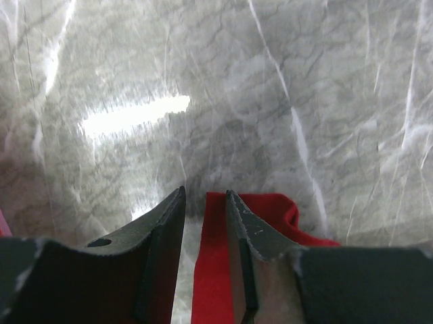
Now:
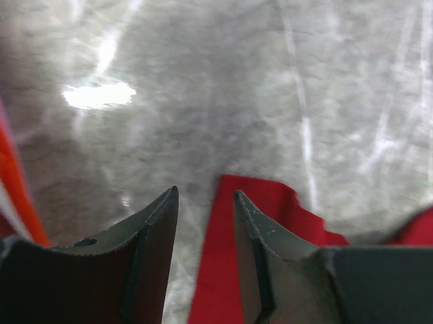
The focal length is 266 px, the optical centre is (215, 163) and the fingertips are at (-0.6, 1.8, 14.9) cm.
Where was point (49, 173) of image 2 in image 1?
[20, 197]
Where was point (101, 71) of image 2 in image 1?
[48, 88]
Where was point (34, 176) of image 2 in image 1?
[8, 201]
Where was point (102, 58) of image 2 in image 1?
[48, 75]
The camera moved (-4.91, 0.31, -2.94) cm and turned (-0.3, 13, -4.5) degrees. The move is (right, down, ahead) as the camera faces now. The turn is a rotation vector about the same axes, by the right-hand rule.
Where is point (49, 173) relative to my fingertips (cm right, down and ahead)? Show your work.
In image 1: (20, 197)
Lens distortion: small
With the camera's turn undone = (20, 197) rotated by (0.3, -13, 4.5) degrees = (-96, 182)
Shift in x = -96 - 49 = -145 px
Pixels from centre = -96 - 215 = -311 px
Depth = (focal length * move right - pixels from centre * move ahead) / shift = (266 * (-4.91) - (-311) * (-2.94)) / (-145) = (-1306.06 - 914.34) / (-145) = -2220.4 / (-145) = 15.3 cm
Right of the camera ≈ -9.7 cm
Down from the camera ≈ 0.5 cm
From the fingertips = (right, down, depth) - fingertips = (-9.7, 0.5, 15.3) - (-0.6, 1.8, 14.9) = (-9.1, -1.3, 0.4) cm
Is that point where the fingertips would close? no
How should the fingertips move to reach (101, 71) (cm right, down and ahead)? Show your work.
In image 1: (48, 88)
Lens distortion: small
With the camera's turn undone = (48, 88) rotated by (0.3, -13, 4.5) degrees = (-44, 53)
Shift in x = -44 - 101 = -145 px
Pixels from centre = -44 - 215 = -259 px
Depth = (focal length * move right - pixels from centre * move ahead) / shift = (266 * (-4.91) - (-259) * (-2.94)) / (-145) = (-1306.06 - 761.46) / (-145) = -2067.52 / (-145) = 14.3 cm
Right of the camera = (x - centre x) * depth / focal length = (101 - 215) * 14.3 / 266 = -6.1 cm
Down from the camera = (y - centre y) * depth / focal length = (71 - 163) * 14.3 / 266 = -4.9 cm
From the fingertips = (right, down, depth) - fingertips = (-6.1, -4.9, 14.3) - (-0.6, 1.8, 14.9) = (-5.5, -6.7, -0.6) cm
Is that point where the fingertips would close? no
